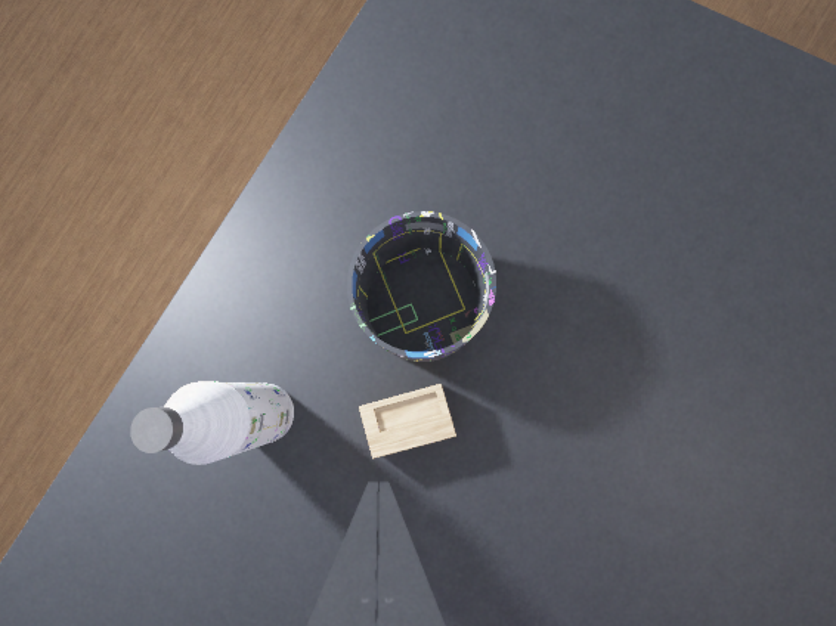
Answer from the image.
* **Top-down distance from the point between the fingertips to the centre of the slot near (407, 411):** 0.8 centimetres
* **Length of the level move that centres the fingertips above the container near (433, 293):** 12.2 centimetres
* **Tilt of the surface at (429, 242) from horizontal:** 87°
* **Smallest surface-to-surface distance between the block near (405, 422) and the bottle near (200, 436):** 8.0 centimetres
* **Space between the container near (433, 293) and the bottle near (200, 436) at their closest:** 11.5 centimetres
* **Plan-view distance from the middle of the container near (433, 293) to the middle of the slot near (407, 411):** 12.0 centimetres
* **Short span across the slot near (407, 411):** 2.5 centimetres
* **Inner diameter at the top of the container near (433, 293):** 12.6 centimetres
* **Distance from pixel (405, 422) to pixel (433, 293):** 14.7 centimetres
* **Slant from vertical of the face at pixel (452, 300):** 90°
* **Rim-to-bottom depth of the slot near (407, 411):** 0.6 centimetres
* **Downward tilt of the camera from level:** 80°
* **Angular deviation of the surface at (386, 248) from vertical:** 1°
